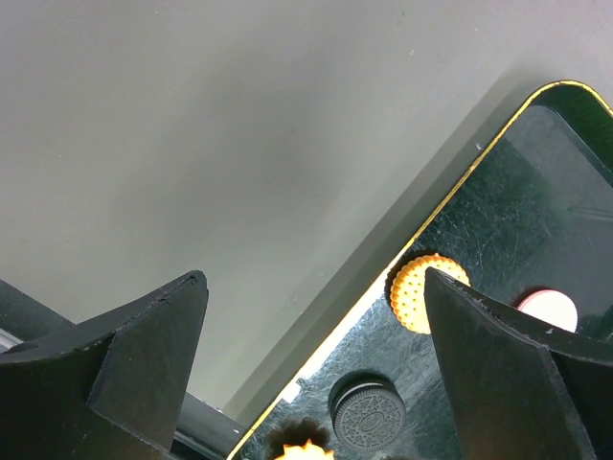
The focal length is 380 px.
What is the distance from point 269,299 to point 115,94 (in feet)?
0.45

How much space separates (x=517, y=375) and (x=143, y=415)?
0.296ft

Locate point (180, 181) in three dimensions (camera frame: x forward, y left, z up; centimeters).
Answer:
(20.4, 7.1, 2.7)

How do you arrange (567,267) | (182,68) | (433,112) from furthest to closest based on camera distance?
1. (567,267)
2. (433,112)
3. (182,68)

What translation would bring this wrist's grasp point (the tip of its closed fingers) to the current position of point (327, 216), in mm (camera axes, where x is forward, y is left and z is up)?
(69, -8, 28)

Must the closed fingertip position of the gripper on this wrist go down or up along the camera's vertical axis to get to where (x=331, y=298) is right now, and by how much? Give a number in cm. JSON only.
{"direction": "down", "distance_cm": 2.2}

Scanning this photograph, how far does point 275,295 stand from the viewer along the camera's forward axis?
0.727 ft

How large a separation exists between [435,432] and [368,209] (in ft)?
0.53

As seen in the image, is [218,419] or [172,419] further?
[218,419]

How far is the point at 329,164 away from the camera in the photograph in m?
0.21

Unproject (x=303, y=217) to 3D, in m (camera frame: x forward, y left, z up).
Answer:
(0.216, 0.005, 0.008)

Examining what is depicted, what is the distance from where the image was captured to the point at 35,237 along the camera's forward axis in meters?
0.20

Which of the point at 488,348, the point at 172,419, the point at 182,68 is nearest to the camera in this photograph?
the point at 488,348

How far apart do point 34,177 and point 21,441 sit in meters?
0.17

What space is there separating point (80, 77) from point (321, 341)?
7.71 inches

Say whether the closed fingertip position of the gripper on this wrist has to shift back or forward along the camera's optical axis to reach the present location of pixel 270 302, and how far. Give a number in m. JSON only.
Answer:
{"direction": "forward", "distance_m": 0.073}

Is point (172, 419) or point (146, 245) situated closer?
point (172, 419)

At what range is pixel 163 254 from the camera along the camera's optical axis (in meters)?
0.21

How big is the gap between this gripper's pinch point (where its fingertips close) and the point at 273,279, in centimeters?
7.5

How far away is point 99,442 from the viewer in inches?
3.08

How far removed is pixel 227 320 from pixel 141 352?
0.13 m

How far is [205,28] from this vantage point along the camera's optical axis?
0.19 metres

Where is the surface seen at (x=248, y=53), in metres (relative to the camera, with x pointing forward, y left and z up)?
(0.197, 0.033, 0.094)

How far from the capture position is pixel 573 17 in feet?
0.72

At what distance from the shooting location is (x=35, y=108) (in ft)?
0.62

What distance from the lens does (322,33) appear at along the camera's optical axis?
0.659ft

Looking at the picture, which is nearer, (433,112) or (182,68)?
(182,68)
